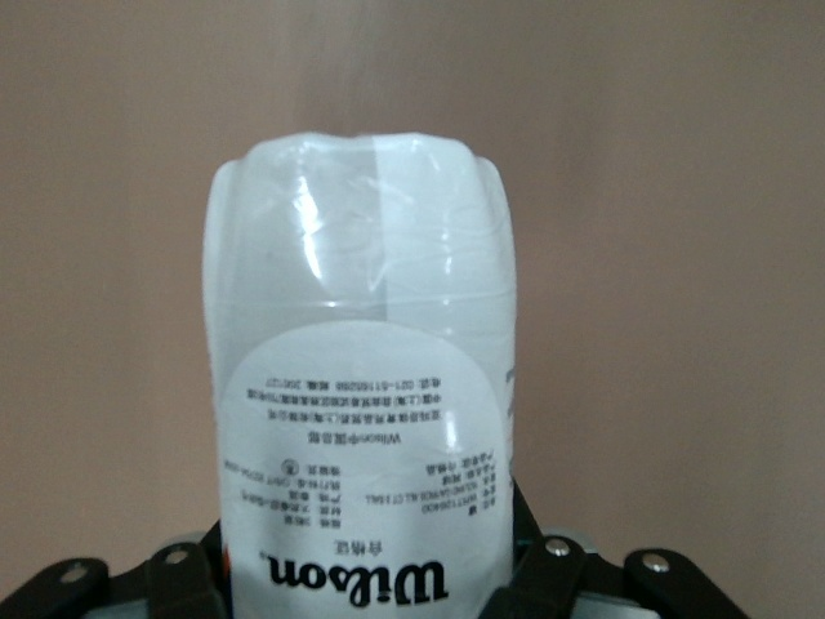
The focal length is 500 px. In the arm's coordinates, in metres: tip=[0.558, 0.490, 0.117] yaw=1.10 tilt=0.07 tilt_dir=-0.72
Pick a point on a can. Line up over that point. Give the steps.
Can: pixel (366, 386)
Where the gripper would land: (397, 378)
Gap right in the image ~ 0.002 m
Gap up in the image ~ 0.057 m
Image right, in the arm's axes = (cos(yaw), sin(yaw)) = (cos(1.10), sin(1.10)) = (0.454, 0.891)
Image up, in the arm's axes = (-sin(yaw), cos(yaw)) = (-0.891, 0.454)
Move = gap right * image right + gap up * image up = 0.002 * (0.454, 0.891) + 0.057 * (-0.891, 0.454) = (-0.050, 0.028) m
New position = tip + move = (0.558, 0.490) + (-0.050, 0.028) = (0.508, 0.518) m
Distance to move = sqrt((-0.050)**2 + 0.028**2) = 0.057 m
Already lined up (within 0.02 m)? 0.057 >= 0.02, so no
